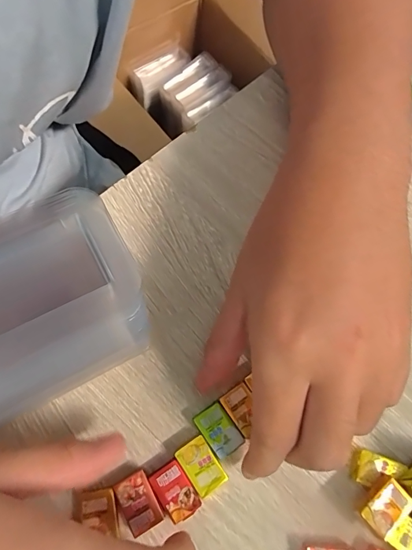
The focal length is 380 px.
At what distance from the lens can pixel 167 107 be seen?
2.926 ft

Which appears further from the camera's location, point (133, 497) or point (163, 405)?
point (163, 405)

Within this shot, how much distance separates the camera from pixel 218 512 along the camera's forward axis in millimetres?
190

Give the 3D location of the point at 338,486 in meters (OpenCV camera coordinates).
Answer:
(0.070, 0.112, 0.199)

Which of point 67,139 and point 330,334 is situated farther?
point 67,139

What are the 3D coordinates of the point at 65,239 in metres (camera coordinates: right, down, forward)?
(-0.119, -0.030, 0.318)

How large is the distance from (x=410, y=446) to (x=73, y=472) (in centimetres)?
17.7

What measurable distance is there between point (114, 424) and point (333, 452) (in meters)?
0.11

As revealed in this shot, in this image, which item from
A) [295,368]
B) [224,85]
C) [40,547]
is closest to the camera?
[40,547]

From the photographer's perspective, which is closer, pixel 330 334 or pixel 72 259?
pixel 330 334

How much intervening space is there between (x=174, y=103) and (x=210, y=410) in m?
0.80

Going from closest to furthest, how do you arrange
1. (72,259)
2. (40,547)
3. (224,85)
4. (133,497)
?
(40,547) → (133,497) → (72,259) → (224,85)

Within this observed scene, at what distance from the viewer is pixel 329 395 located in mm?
149

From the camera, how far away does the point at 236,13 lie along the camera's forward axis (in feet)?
2.62

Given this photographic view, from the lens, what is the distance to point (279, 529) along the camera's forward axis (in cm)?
18.9

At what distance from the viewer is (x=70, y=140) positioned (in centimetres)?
39.0

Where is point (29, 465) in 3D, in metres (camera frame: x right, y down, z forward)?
(-0.068, 0.073, 0.141)

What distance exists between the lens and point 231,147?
10.65 inches

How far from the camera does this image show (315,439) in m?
0.15

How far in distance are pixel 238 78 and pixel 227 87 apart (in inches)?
1.20

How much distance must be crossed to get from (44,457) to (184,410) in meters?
0.08

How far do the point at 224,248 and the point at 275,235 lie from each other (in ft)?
0.26

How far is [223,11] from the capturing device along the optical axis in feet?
2.67
